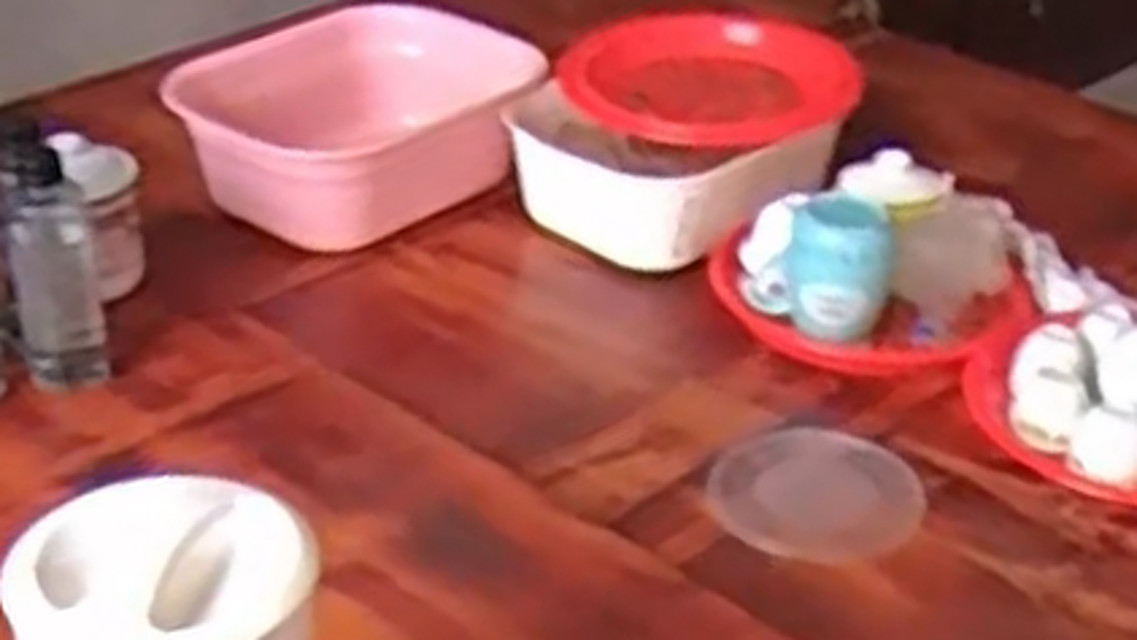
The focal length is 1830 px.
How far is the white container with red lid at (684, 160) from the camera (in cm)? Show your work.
Edge pixels: (506, 118), (849, 118)
Real size ~ 29.8 cm
Size in the image = 849 - 506 = 343 px
Depth = focal length * real size / size in the image = 1830 * 29.8 / 343 = 159.0 cm
